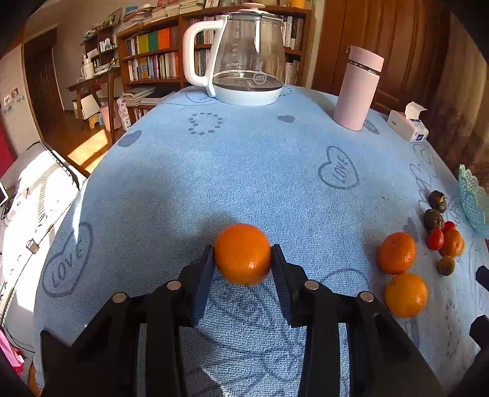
If the wrist camera were rolled a half turn about its viewing axis before the shot, which side of the large round orange at (241, 247) would the pink tumbler appear on, left or right? -> Left.
Starting your eye at the large round orange at (241, 247) in the image and moving it to the pink tumbler, does your gaze move right or left? -> Right.
Someone says the pink tumbler is farther from the camera than the large round orange at (241, 247). Are they right? -> Yes.
Comparing closeness to the camera, which of these claims is accurate: the large round orange at (241, 247) is nearer or the pink tumbler is nearer? -> The large round orange is nearer.
